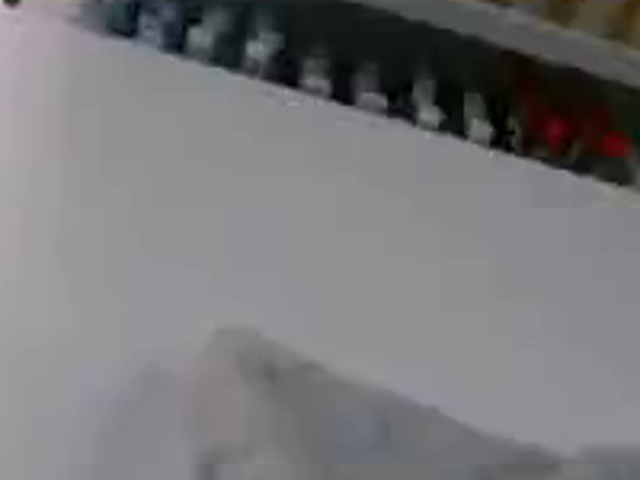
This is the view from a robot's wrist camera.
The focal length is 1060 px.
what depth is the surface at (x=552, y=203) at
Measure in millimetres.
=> Around 443 millimetres.
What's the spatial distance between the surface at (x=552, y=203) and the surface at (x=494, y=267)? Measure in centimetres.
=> Roughly 7.8 centimetres in a straight line.
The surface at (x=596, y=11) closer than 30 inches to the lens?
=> No.
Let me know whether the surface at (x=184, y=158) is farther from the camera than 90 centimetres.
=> No.
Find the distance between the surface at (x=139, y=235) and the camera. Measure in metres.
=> That's 0.326 metres.
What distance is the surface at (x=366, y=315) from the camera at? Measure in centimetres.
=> About 32.4 centimetres.
